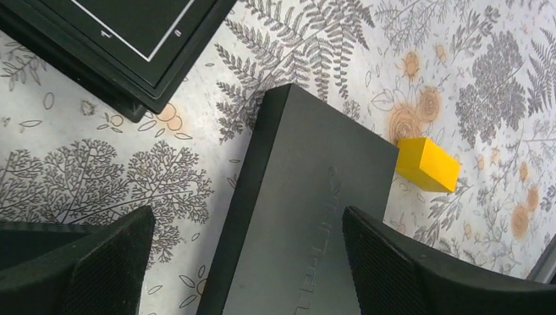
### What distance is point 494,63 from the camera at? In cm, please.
38.4

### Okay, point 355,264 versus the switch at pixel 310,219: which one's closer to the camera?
point 355,264

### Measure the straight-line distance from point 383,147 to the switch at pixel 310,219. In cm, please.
7.5

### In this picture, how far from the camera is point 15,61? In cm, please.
14.5

